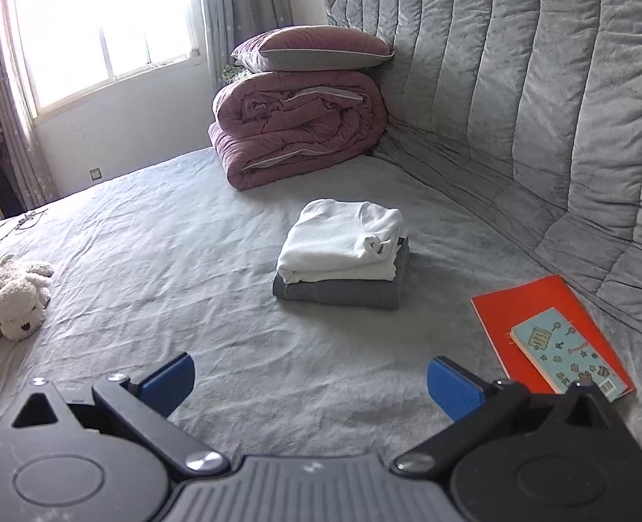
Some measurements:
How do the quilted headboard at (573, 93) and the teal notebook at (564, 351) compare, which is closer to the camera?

The teal notebook.

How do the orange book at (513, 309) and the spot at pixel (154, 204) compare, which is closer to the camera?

The orange book at (513, 309).

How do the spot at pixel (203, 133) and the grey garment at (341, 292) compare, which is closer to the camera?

The grey garment at (341, 292).

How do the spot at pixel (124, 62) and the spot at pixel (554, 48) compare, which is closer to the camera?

The spot at pixel (554, 48).

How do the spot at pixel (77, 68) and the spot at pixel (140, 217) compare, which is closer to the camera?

The spot at pixel (140, 217).

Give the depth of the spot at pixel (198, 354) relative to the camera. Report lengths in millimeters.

Around 500 millimetres.

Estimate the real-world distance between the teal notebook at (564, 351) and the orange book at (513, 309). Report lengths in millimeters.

Around 107 millimetres.

